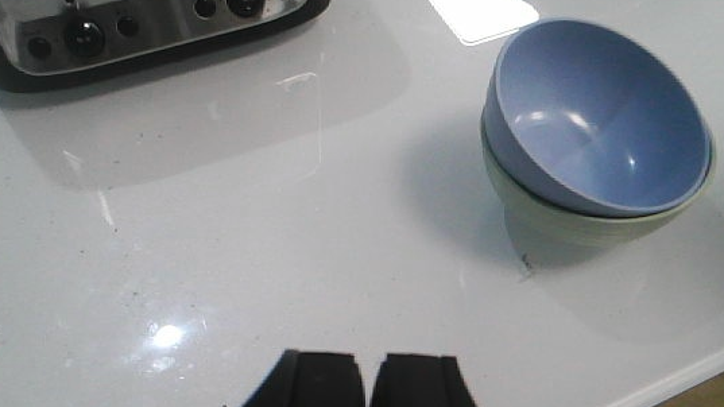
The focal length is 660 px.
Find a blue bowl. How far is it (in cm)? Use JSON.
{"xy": [592, 126], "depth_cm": 43.3}
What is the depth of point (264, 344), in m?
0.374
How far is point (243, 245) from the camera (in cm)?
41.3
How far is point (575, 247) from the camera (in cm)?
40.9
